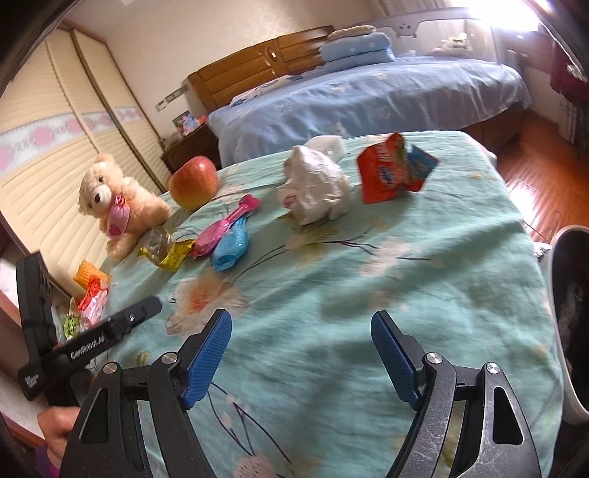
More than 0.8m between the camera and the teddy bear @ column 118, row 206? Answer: No
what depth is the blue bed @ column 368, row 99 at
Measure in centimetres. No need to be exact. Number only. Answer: 44
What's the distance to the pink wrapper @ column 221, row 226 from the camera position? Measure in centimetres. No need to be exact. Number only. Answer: 26
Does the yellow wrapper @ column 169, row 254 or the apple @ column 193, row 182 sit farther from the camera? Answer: apple
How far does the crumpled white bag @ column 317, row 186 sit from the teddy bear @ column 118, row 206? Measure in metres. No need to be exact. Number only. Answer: 0.39
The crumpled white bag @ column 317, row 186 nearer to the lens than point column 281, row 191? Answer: Yes
